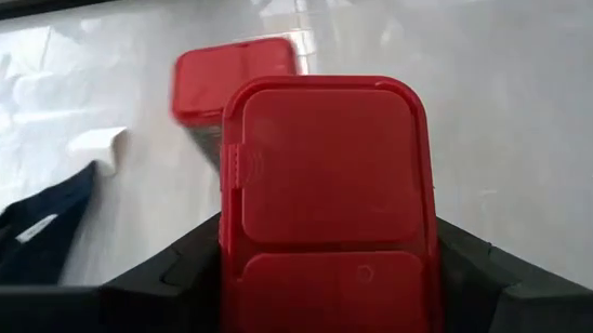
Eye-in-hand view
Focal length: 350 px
(1) Tell me the distance from the viewpoint to point (80,82).
Solution: It's 29.5 cm away.
(2) Which one is closer up, point (483,16) or point (166,190)?
Solution: Point (166,190).
(3) Please tell me the depth of point (457,100) as seen from the camera.
Solution: The depth is 25.3 cm.
(4) For this image, is the camera closer to point (495,196) or not, when compared with point (394,170)? Return a boolean.
Solution: False
(5) How distant is point (80,82) from point (166,190)?
Solution: approx 14.0 cm
(6) From this vantage point, how far off is point (140,51)?
Solution: The depth is 30.4 cm.
